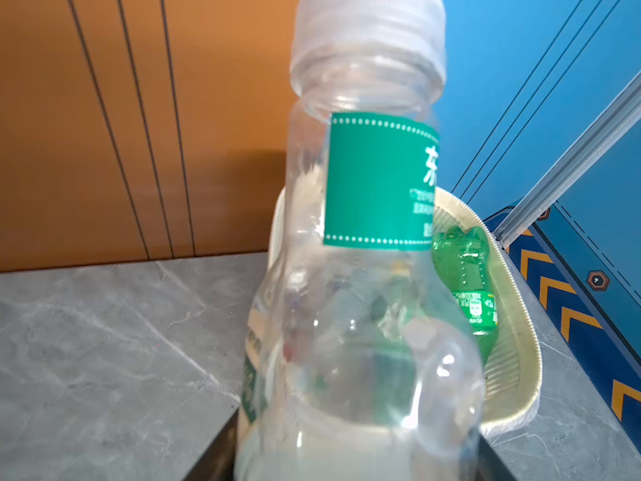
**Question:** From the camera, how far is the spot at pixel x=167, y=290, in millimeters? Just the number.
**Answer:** 545

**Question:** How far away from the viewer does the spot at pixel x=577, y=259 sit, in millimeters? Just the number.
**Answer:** 679

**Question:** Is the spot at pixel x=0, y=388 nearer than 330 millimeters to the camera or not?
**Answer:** no

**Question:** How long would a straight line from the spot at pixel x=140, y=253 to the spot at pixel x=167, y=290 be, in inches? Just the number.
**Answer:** 3.3

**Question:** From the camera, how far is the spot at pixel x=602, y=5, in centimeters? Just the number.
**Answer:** 40.8

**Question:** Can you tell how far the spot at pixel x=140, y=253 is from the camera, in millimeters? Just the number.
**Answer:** 570

